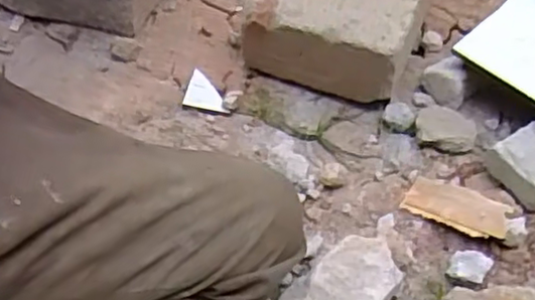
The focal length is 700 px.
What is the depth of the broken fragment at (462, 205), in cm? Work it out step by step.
Edge pixels: (408, 189), (509, 229)
Physical size ≈ 12.7 cm
Apparent size = √((509 - 408)² + (229 - 189)²) = 109 px
Depth = focal length × physical size / apparent size = 700 × 12.7 / 109 = 81.6 cm
